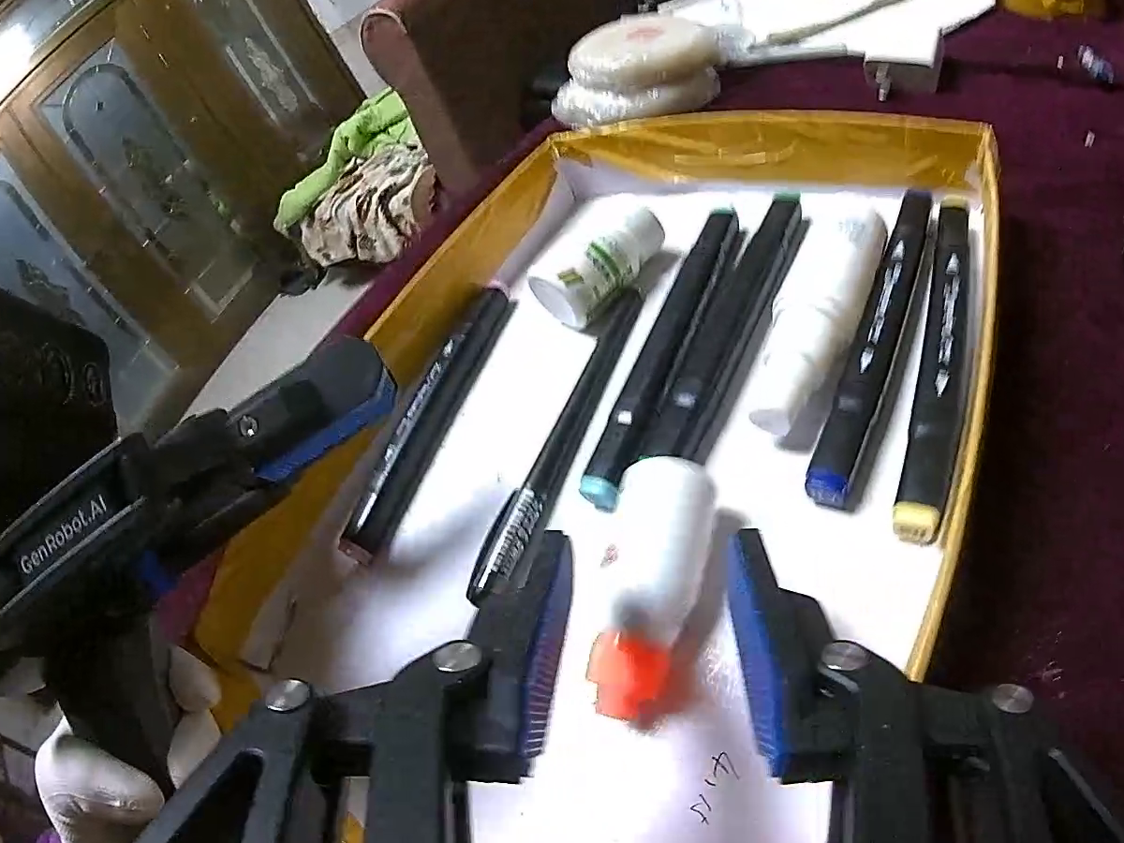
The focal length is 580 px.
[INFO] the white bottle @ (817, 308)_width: 2.7 cm
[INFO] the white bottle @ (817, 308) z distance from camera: 17.5 cm
